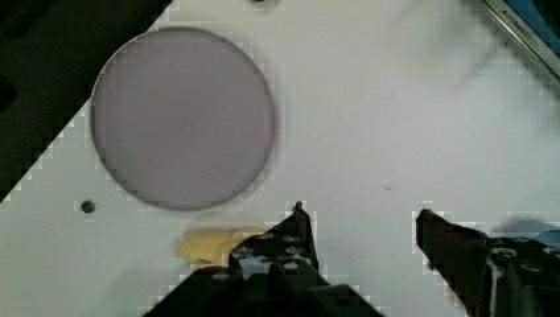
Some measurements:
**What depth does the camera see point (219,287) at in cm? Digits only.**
9.9

